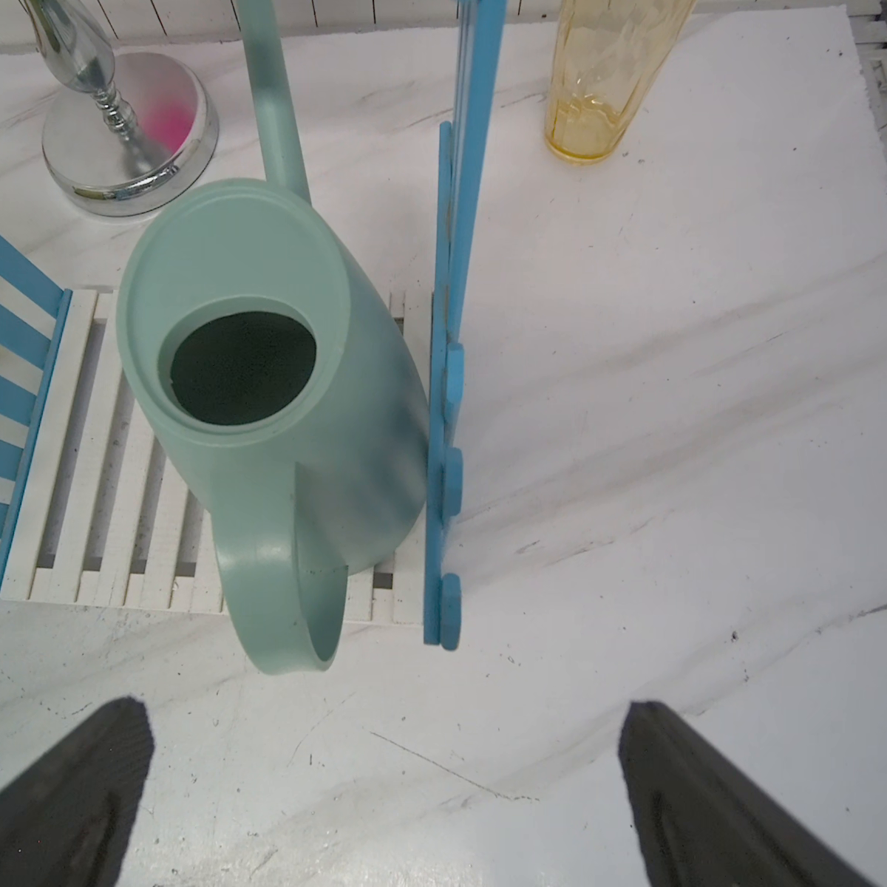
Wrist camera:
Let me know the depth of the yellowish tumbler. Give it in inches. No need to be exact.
12 inches.
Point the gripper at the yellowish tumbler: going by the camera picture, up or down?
Up.
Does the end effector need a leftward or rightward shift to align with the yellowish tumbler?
Right.
